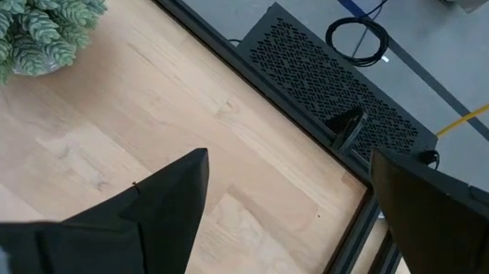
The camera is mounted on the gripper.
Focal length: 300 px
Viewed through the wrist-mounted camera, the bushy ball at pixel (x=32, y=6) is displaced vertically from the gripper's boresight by 49 millimeters up.
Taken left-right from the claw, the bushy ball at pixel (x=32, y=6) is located 201 millimeters to the left.
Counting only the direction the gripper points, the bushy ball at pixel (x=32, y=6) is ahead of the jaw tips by 166 millimeters.
